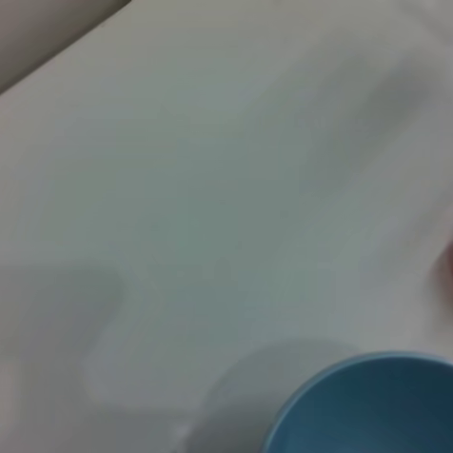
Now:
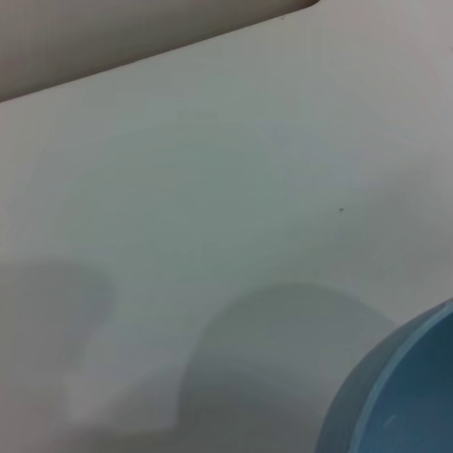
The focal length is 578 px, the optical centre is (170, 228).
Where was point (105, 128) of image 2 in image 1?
out of view
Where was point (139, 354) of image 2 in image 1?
[23, 403]
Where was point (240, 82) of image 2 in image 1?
[72, 106]
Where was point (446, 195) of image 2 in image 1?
[285, 158]
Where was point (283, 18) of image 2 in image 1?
[103, 25]
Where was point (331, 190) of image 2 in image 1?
[176, 188]
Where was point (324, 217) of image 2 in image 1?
[174, 217]
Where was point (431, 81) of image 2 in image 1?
[257, 44]
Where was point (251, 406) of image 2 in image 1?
[133, 417]
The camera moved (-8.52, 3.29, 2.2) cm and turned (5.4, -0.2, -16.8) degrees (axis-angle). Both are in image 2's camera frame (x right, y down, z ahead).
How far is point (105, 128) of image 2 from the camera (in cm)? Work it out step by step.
Match in image 1: out of view, so can't triangulate
Estimated depth ≈ 32.4 cm
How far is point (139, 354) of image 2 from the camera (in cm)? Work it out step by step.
Match in image 1: (23, 403)
Lens distortion: small
Corrected for the turn = (23, 403) rotated by (-5.4, 0.2, 16.8) degrees = (-33, 411)
Disparity in x = -33 - 139 = -172 px
Pixels from centre = -33 - 170 = -203 px
Depth = (focal length · move right - pixels from centre · move ahead) / disparity = (578 · (-8.52) - (-203) · 2.2) / (-172) = (-4924.56 - (-446.6)) / (-172) = -4477.96 / (-172) = 26.0 cm
